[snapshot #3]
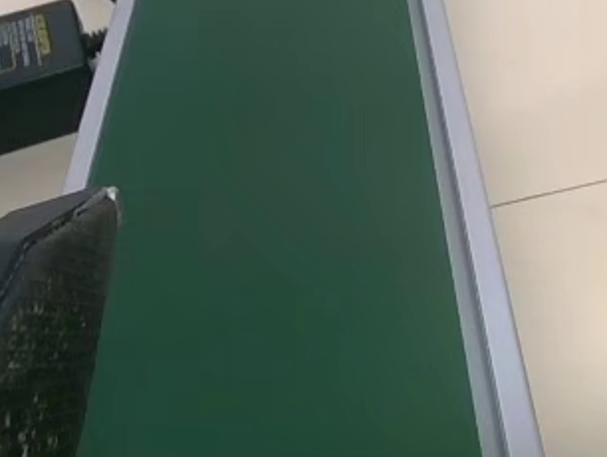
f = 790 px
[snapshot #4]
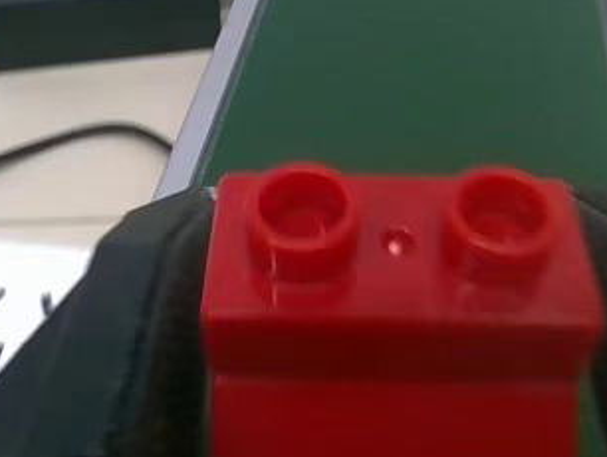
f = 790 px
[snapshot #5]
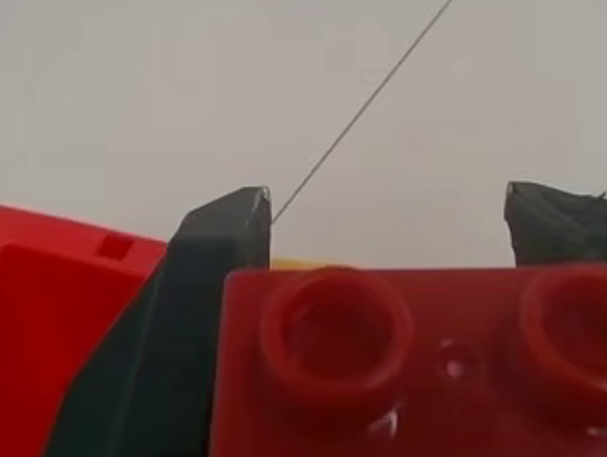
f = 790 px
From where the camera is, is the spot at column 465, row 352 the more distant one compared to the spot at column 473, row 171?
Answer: No
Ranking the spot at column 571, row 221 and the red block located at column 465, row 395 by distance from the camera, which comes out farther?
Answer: Measured from the camera, the farther of the spot at column 571, row 221 and the red block located at column 465, row 395 is the spot at column 571, row 221.
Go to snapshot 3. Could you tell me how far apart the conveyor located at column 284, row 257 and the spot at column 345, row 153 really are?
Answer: Between the conveyor located at column 284, row 257 and the spot at column 345, row 153, the distance is 3.2cm.
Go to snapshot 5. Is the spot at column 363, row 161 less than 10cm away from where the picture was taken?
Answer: No
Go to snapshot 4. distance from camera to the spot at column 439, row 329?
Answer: The spot at column 439, row 329 is at a depth of 7.4cm.
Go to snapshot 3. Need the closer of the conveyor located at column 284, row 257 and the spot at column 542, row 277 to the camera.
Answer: Comparing the conveyor located at column 284, row 257 with the spot at column 542, row 277, the nearer to the camera is the conveyor located at column 284, row 257.
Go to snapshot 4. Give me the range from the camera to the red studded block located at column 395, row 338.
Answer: In camera coordinates, the red studded block located at column 395, row 338 has a depth of 7.5cm.
